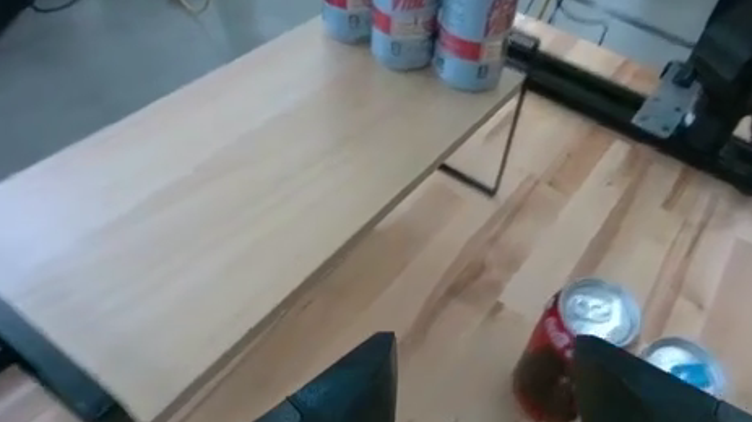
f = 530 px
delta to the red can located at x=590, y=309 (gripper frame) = Right 3in, then down 4in, then forward 9in
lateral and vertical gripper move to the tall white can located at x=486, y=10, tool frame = Right 1in, then up 4in
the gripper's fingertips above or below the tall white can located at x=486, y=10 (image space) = Below
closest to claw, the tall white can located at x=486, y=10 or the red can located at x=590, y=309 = The red can
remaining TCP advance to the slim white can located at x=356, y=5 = 15in
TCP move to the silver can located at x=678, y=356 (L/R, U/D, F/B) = Right 5in, then down 4in, then forward 7in
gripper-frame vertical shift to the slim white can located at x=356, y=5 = Up 4in
